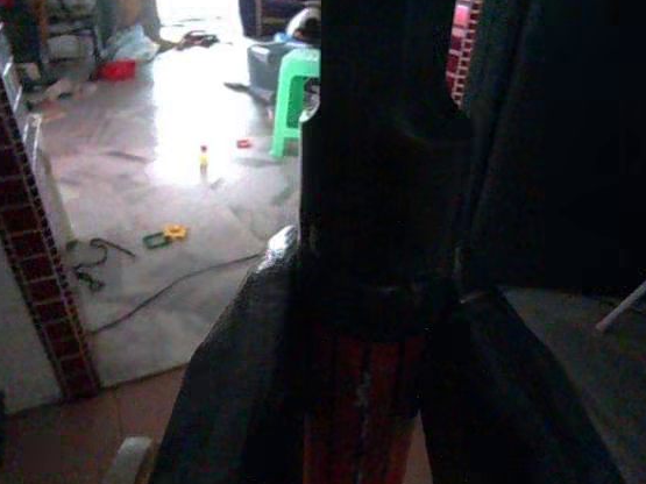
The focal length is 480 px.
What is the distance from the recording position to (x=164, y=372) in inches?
42.72

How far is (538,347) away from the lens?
72mm

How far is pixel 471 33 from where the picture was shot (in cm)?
101.0

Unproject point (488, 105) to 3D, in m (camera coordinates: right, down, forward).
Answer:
(0.382, -0.318, 1.087)

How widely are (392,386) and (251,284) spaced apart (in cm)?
2.8

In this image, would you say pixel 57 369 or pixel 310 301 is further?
pixel 57 369

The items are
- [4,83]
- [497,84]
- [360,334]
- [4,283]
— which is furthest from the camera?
[497,84]

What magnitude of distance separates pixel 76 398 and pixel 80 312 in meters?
0.183

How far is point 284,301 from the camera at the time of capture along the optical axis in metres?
0.072

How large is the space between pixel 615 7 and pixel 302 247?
3.801 feet

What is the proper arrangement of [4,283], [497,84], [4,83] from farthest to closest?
[497,84] > [4,283] > [4,83]

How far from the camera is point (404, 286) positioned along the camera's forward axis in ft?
0.216

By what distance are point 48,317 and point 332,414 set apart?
981mm

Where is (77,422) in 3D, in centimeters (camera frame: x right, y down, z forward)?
(-50.4, 37.1, 97.9)

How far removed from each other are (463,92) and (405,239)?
1113 millimetres

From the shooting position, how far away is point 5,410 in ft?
3.213

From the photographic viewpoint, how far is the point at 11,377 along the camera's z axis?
3.111 feet

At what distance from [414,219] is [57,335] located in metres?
1.032

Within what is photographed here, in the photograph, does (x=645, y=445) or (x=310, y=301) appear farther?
(x=645, y=445)

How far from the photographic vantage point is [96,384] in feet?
3.354

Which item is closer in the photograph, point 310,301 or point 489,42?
point 310,301

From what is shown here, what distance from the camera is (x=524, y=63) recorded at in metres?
1.022

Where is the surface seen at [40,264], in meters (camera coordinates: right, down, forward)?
(-0.503, 0.040, 0.841)
